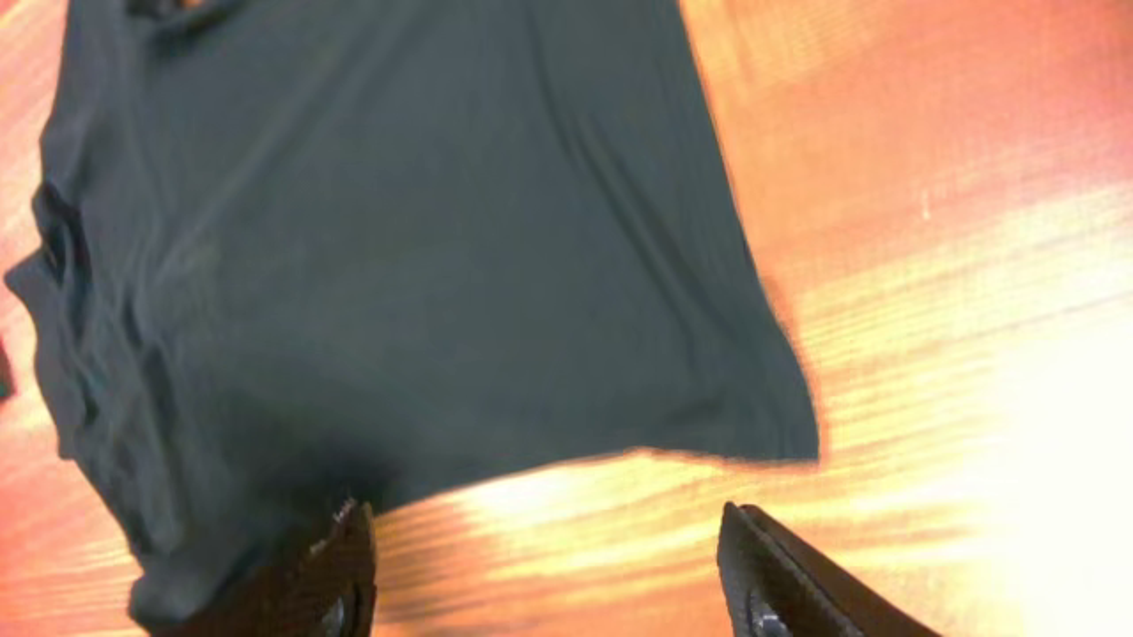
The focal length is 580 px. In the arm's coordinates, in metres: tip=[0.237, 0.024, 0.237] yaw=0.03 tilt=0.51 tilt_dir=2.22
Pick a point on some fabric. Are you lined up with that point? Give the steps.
Fabric: pixel (386, 283)
Where the gripper would land: (696, 369)
Gap right in the image ≈ -0.212 m
Gap up in the image ≈ 0.051 m
Image right, in the arm's axes = (cos(yaw), sin(yaw)) = (cos(0.03), sin(0.03)) = (1.000, 0.030)
Image up, in the arm's axes = (-sin(yaw), cos(yaw)) = (-0.030, 1.000)
Move = gap right × image right + gap up × image up = -0.212 × (1.000, 0.030) + 0.051 × (-0.030, 1.000) = (-0.214, 0.045) m
Goal = tip + move = (0.237, 0.024) + (-0.214, 0.045) = (0.023, 0.069) m
Distance to move = √((-0.214)² + 0.045²) = 0.219 m
Lined up (within 0.02 m)? 0.219 ≥ 0.02, so no
